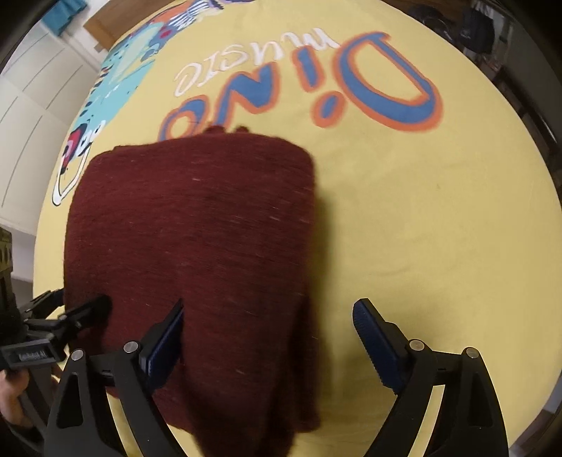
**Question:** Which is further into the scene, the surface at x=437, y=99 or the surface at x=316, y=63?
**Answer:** The surface at x=316, y=63

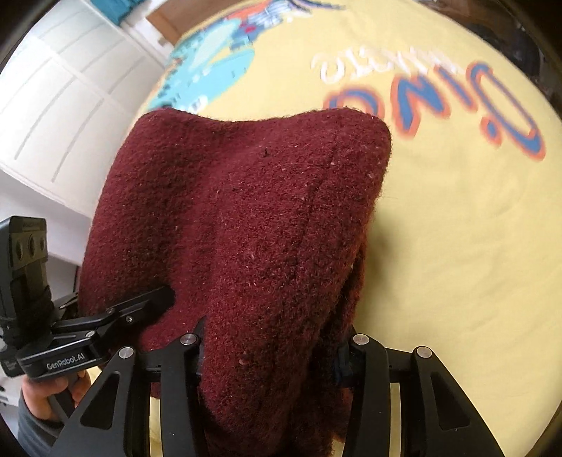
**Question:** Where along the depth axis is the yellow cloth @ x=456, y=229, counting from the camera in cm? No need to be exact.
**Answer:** About 14 cm

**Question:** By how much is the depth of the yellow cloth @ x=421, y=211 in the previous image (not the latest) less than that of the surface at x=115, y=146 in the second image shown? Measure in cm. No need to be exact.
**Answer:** 83 cm

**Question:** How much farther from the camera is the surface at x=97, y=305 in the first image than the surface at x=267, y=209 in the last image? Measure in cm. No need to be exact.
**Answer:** 3 cm

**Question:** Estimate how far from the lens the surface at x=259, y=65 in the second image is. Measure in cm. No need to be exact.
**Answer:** About 38 cm

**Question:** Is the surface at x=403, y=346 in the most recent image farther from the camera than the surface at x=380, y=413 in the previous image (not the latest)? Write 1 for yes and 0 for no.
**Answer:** 1

